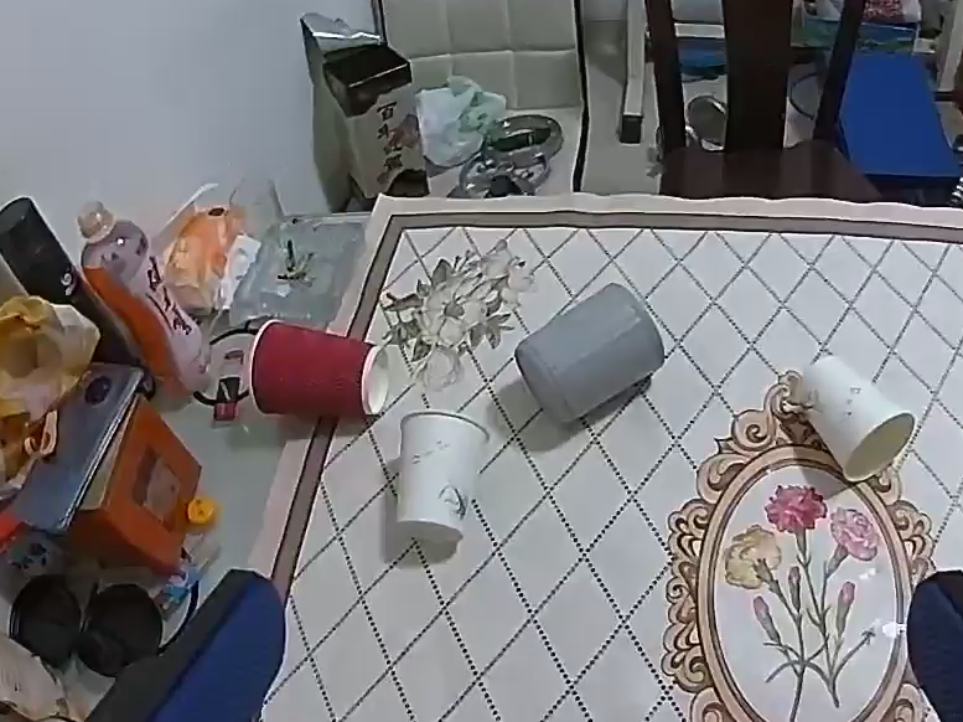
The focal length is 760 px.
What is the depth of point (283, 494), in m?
0.62
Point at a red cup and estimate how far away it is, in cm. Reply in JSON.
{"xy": [314, 371], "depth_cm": 62.6}
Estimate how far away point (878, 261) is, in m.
0.76
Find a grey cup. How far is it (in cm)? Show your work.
Pixel: (590, 352)
Edge pixels: (564, 309), (620, 400)
Span in the image = sqrt((620 - 564)**2 + (400 - 309)**2) = 107 px
True span ~ 8.9 cm
Distance = focal length * true span / span in the image = 760 * 8.9 / 107 = 63.2 cm
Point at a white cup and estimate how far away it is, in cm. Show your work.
Pixel: (435, 481)
Edge pixels: (414, 536), (450, 413)
Span in the image = sqrt((450 - 414)**2 + (536 - 413)**2) = 128 px
True span ~ 9.9 cm
Distance = focal length * true span / span in the image = 760 * 9.9 / 128 = 58.8 cm
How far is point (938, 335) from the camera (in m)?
0.69
